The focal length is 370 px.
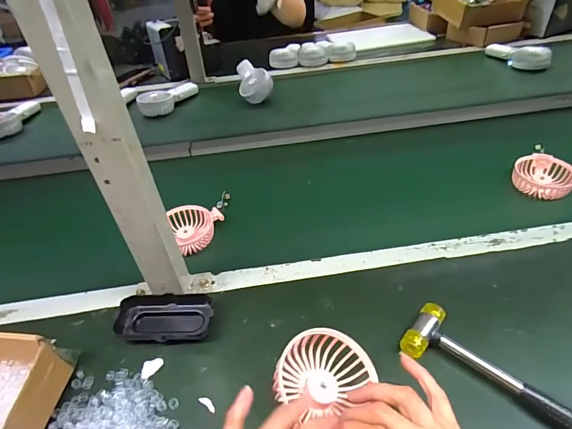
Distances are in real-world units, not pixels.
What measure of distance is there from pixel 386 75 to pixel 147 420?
3.456 ft

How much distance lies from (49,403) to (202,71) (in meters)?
0.912

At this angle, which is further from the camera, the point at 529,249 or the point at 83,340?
the point at 529,249

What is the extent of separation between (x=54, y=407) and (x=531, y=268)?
1.853ft

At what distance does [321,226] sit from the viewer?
0.648 meters

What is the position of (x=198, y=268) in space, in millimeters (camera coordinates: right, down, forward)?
(-131, 80, 552)

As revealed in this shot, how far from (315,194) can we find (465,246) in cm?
26.3

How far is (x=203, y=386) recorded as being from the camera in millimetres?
387

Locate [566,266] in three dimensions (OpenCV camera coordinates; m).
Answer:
(0.351, 0.065, 0.462)

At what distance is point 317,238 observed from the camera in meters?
0.639

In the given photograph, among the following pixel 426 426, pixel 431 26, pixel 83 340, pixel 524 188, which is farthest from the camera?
pixel 431 26

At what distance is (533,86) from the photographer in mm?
1038

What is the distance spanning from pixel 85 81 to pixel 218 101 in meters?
0.781

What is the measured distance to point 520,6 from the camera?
1052mm

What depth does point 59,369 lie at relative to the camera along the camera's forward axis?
37.8cm

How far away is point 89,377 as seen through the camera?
397 mm

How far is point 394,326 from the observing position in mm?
418

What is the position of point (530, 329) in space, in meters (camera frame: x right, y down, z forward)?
(0.266, 0.125, 0.402)

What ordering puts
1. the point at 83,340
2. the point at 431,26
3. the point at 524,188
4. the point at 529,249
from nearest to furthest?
1. the point at 83,340
2. the point at 529,249
3. the point at 524,188
4. the point at 431,26

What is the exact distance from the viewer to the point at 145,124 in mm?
945

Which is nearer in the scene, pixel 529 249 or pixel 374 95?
pixel 529 249

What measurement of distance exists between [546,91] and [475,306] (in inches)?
35.47
